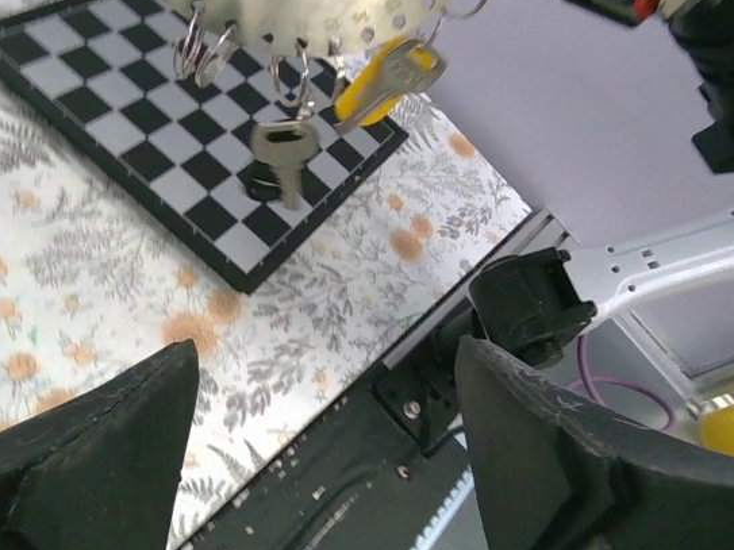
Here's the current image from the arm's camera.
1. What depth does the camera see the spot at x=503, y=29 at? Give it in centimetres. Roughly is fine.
72 centimetres
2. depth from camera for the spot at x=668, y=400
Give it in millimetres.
711 millimetres
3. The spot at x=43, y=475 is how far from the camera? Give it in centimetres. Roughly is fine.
7 centimetres
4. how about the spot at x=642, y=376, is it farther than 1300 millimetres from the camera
no
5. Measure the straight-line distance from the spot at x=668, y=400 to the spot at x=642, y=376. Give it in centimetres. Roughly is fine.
4 centimetres
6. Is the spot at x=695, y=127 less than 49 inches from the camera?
yes
